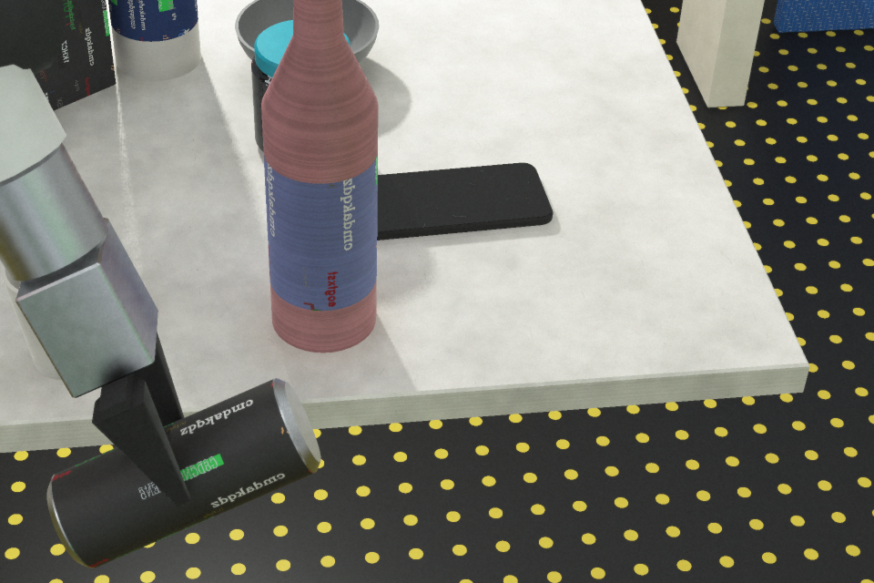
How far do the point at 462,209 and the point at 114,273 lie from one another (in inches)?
20.12

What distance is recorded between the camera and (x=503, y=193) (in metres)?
1.227

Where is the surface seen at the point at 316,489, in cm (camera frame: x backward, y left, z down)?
(-205.7, 16.2, 26.6)

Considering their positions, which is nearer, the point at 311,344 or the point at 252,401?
the point at 252,401

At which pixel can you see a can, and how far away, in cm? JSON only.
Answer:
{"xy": [209, 463], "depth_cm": 76.9}

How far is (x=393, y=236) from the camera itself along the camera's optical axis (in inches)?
46.77

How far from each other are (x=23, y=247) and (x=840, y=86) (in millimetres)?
2368

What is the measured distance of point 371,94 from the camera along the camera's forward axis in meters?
0.993

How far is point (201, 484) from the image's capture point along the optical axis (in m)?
0.771

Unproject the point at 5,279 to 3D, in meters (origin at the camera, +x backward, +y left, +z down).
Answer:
(-1.013, 0.285, -0.008)

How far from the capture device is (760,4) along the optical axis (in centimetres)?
264.8

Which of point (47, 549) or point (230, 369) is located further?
point (47, 549)

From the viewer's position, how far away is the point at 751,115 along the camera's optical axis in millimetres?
2770

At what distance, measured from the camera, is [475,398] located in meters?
1.075

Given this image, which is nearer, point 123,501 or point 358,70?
point 123,501

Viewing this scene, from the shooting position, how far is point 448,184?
123.4 cm

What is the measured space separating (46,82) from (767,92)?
1.815 m

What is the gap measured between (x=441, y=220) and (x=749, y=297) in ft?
0.799
